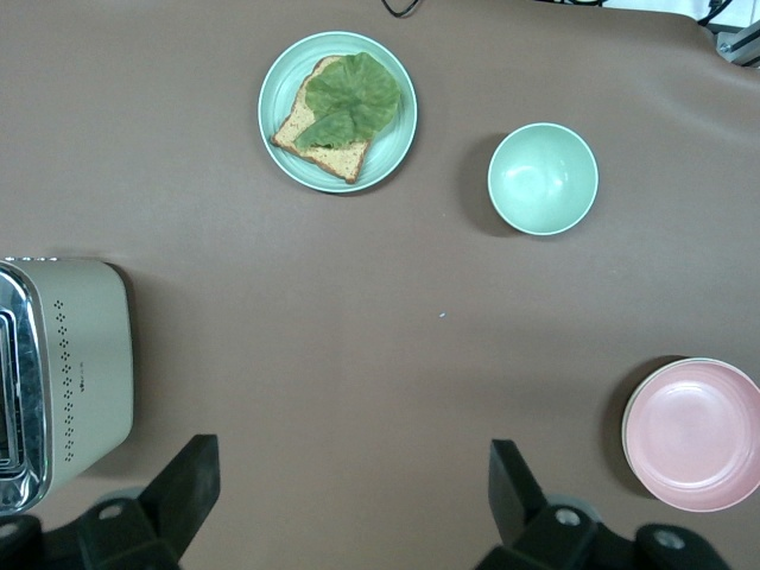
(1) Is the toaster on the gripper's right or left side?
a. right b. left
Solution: b. left
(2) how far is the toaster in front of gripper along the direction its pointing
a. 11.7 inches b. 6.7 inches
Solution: a. 11.7 inches
